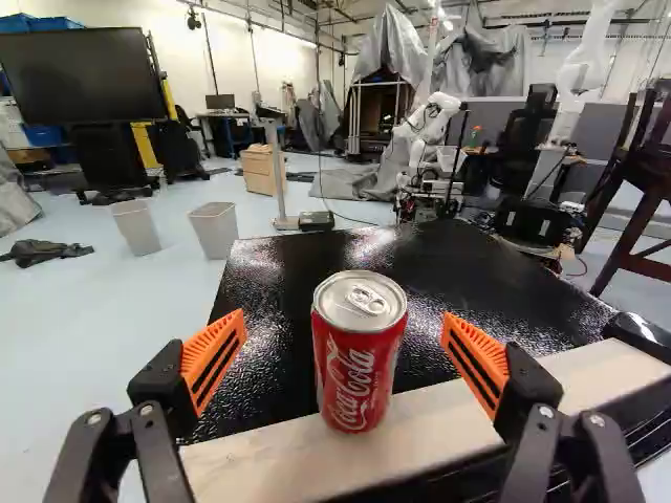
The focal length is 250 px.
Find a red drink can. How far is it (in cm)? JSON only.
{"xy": [359, 367], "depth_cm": 13.8}
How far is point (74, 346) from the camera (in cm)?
122.3
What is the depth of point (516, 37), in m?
2.90
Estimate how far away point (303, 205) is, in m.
3.14
